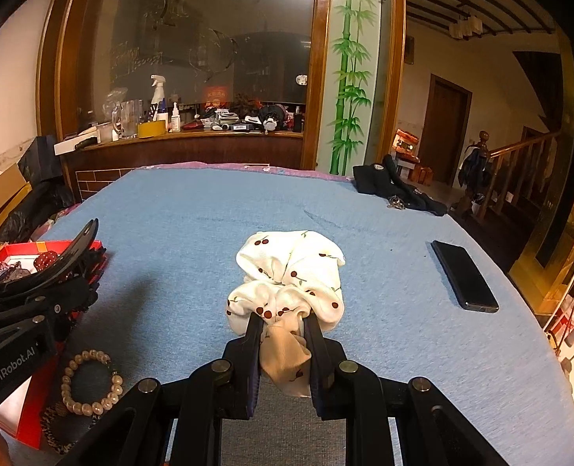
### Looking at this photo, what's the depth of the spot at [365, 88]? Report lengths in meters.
approx. 0.770 meters

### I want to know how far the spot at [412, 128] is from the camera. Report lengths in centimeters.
approx. 374.9 centimeters

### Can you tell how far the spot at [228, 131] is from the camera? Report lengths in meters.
approx. 0.734 meters

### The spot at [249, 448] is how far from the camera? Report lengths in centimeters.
approx. 11.4 centimeters

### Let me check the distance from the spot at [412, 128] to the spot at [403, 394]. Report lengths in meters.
approx. 4.788 meters

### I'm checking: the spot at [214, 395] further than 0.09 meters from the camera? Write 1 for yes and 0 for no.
0

